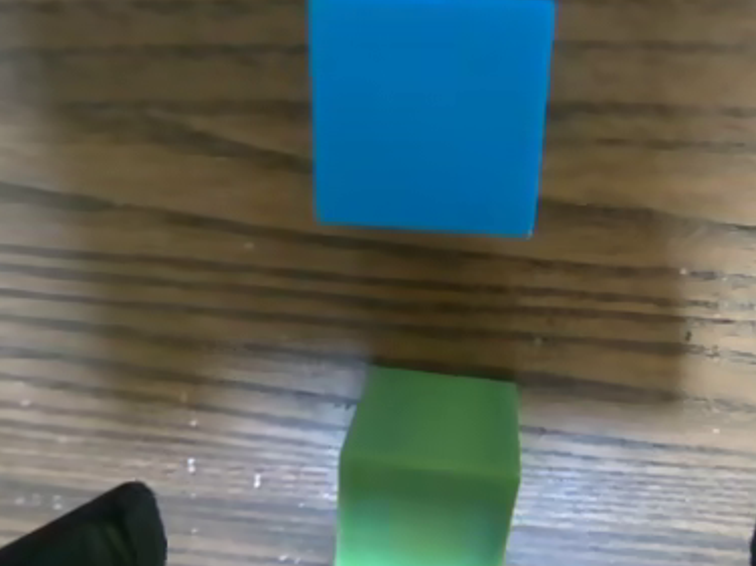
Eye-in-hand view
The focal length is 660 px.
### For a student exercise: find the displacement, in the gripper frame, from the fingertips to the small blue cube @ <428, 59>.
Left: 0.1 inches, up: 2.5 inches, forward: 0.1 inches.

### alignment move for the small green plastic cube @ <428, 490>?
Left: 0.2 inches, up: 0.3 inches.

